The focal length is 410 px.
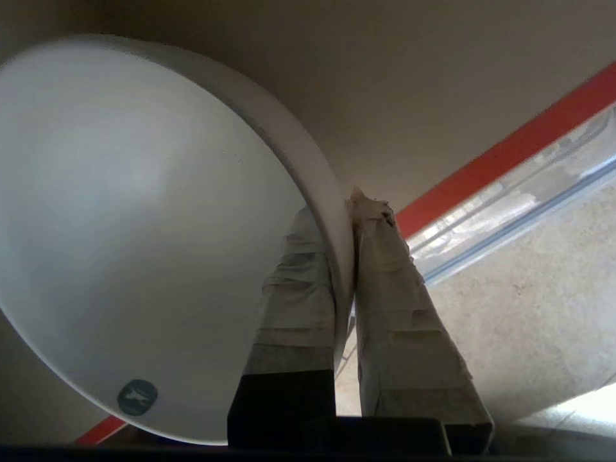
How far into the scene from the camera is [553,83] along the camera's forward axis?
11.1 cm

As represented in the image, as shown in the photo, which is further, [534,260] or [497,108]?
[534,260]

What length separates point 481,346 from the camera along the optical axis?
2.138 ft

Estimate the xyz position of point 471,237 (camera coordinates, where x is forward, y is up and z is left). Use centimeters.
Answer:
(32.3, -0.5, -12.9)

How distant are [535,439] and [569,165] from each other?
0.541 metres

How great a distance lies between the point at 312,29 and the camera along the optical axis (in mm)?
128

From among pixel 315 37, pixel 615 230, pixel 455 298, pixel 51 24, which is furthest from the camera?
pixel 455 298

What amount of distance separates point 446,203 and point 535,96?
3.9 cm

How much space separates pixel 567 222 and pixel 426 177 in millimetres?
524

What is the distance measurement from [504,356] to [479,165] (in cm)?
61.8

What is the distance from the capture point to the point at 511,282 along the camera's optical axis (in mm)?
602

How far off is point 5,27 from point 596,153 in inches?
13.09

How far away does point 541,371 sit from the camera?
0.628m

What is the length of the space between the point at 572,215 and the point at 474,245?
0.316 meters

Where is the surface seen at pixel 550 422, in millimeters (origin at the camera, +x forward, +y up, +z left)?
(651, -306, -387)

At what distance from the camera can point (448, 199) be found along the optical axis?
13.2cm

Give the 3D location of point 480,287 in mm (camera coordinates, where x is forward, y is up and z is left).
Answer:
(622, -85, -262)

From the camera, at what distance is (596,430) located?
62.7 cm

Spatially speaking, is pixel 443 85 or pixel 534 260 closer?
pixel 443 85

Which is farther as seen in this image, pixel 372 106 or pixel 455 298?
pixel 455 298

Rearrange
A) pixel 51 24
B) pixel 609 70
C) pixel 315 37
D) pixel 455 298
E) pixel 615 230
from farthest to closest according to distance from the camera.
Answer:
pixel 455 298
pixel 615 230
pixel 51 24
pixel 315 37
pixel 609 70

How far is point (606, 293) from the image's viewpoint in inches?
22.02

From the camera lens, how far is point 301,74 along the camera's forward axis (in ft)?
0.435
